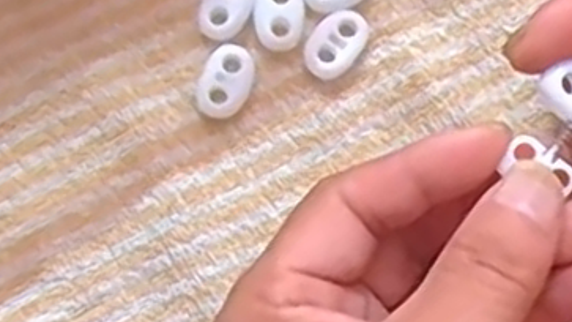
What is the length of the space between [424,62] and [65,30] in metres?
0.109

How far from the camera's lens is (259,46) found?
289 millimetres

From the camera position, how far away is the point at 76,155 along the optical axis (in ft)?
0.929

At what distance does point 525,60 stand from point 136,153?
0.372 feet

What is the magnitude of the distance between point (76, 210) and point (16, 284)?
0.027 m

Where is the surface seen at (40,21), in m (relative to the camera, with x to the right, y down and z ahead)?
(-0.075, -0.043, 0.288)

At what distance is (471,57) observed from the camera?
0.293 meters

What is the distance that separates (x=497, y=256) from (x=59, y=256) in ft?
0.420

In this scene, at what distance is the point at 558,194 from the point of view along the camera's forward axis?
9.10 inches

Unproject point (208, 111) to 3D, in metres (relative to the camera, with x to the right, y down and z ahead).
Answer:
(-0.023, -0.015, 0.283)

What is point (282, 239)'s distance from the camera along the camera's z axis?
0.775 ft

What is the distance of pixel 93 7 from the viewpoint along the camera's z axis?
290 millimetres

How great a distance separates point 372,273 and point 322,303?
0.026 metres

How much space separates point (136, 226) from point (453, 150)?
0.322 ft

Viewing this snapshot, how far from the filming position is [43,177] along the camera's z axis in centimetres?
28.1

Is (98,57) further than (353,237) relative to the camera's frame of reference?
Yes

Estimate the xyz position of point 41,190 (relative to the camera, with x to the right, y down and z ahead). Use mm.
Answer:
(-72, 9, 280)

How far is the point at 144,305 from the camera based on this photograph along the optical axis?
27.7cm

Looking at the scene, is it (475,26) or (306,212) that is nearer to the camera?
(306,212)

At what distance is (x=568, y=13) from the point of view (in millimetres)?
237

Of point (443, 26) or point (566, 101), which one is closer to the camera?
point (566, 101)
